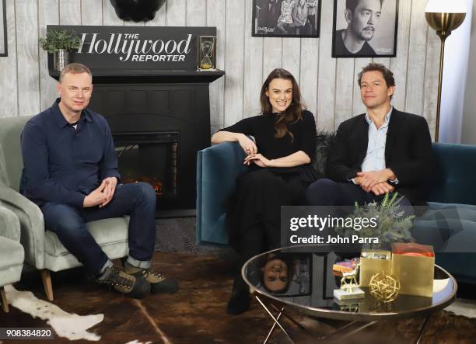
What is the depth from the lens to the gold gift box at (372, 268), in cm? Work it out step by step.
Opposite edges: (368, 250), (368, 287)
Physical size across the view ≈ 12.9 cm
Apparent size = 287 - 250 = 37 px
Focal length ≈ 710 px
Distance from the camera = focal length · physical size / apparent size = 710 · 12.9 / 37 = 247.5 cm
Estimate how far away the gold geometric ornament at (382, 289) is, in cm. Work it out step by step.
Opposite edges: (384, 272), (384, 303)
Physical size across the view ≈ 10.3 cm
Apparent size = 303 - 272 = 31 px
Distance from the camera = focal length · physical size / apparent size = 710 · 10.3 / 31 = 235.9 cm
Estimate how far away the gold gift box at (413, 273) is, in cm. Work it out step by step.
Opposite edges: (413, 243), (414, 295)
Physical size across the view ≈ 18.2 cm
Apparent size = √((414 - 413)² + (295 - 243)²) = 52 px
Distance from the camera = focal length · physical size / apparent size = 710 · 18.2 / 52 = 248.5 cm
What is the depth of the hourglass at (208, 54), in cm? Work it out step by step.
Opposite edges: (207, 35), (206, 70)
Physical size across the view ≈ 22.9 cm
Apparent size = √((207 - 206)² + (70 - 35)²) = 35 px
Distance from the camera = focal length · physical size / apparent size = 710 · 22.9 / 35 = 464.5 cm
